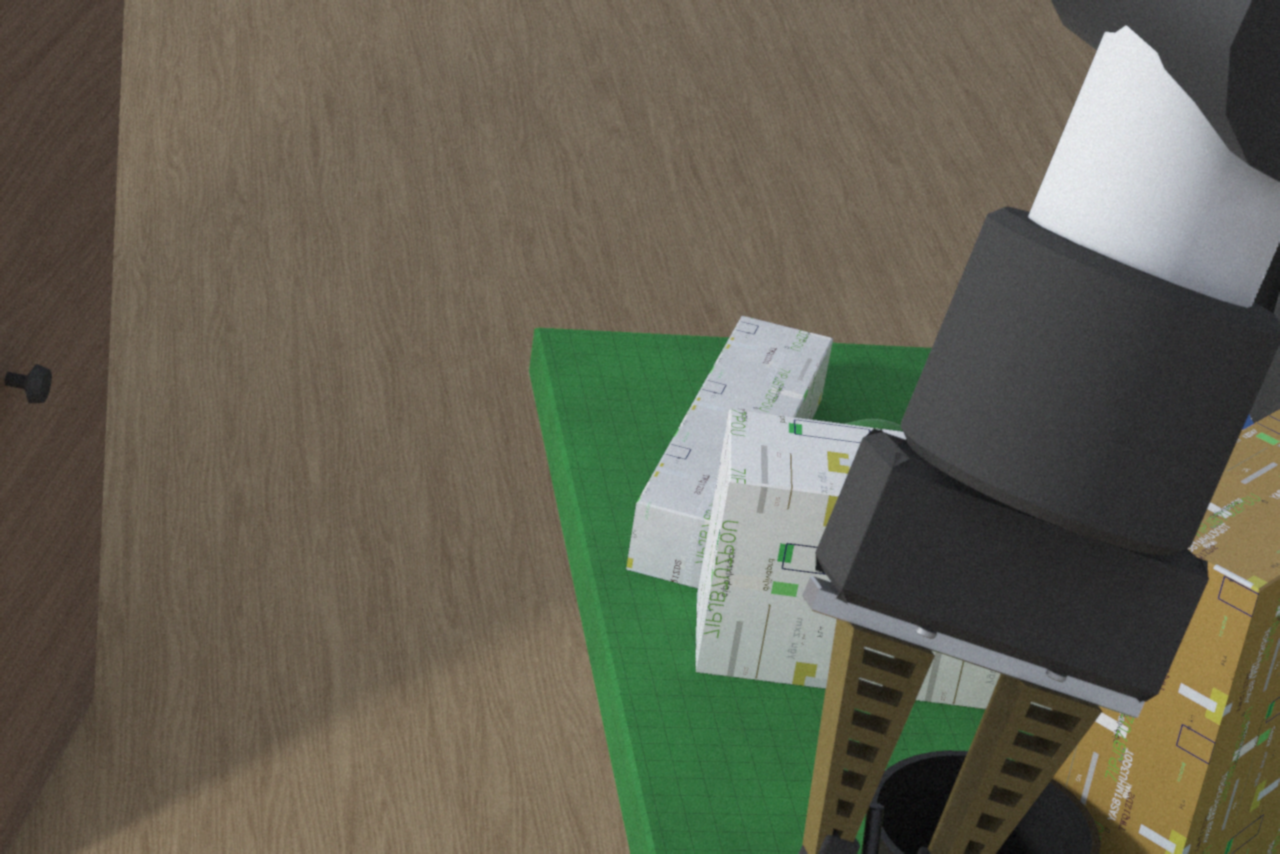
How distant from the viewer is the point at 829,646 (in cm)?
120.9

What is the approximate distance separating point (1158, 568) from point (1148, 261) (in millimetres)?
77

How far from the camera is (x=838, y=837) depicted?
657 millimetres

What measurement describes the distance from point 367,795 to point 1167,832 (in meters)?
1.368

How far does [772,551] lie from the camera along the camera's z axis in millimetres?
1186

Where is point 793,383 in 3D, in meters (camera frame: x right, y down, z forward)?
(0.076, -0.022, 1.381)

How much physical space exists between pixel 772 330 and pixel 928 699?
0.894 feet

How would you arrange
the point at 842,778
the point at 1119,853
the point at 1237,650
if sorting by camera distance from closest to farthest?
the point at 842,778 < the point at 1237,650 < the point at 1119,853

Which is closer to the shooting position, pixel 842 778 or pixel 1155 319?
pixel 1155 319

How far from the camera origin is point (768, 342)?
55.71 inches

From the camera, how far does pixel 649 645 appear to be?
123.2cm

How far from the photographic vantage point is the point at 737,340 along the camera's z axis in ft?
4.634

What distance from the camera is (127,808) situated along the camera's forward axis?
2222 millimetres

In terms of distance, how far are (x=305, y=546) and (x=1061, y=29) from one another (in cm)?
183.6

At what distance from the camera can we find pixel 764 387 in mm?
1373

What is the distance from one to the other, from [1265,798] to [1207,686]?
0.093 meters

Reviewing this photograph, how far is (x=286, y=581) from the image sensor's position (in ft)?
8.299

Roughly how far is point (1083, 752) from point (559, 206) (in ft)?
7.658

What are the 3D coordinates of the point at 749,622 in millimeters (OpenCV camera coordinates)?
(47, 85, 1204)

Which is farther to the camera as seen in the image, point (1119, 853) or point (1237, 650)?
point (1119, 853)

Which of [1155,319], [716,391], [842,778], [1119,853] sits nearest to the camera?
[1155,319]

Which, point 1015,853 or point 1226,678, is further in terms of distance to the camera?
point 1015,853

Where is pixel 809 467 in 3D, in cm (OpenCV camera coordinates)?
(7.2, 1.7, 118.7)
